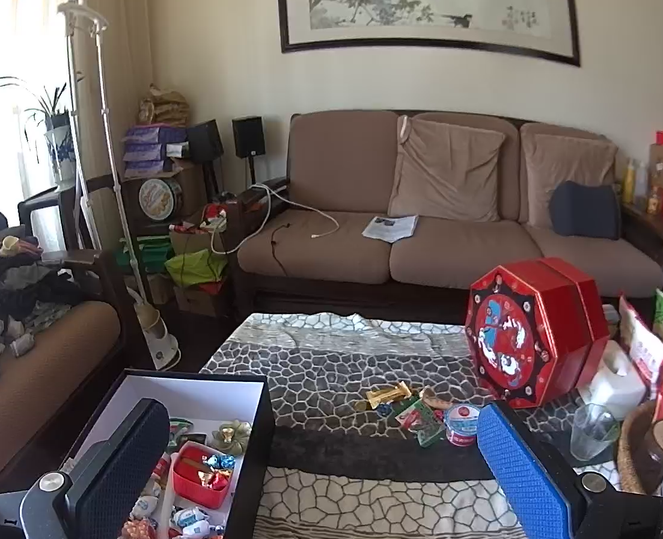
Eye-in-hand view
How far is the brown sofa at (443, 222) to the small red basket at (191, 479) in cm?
145.1

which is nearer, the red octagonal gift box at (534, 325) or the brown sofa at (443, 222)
red octagonal gift box

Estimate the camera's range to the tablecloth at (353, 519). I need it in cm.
44.8

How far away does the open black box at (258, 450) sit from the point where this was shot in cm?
49.4

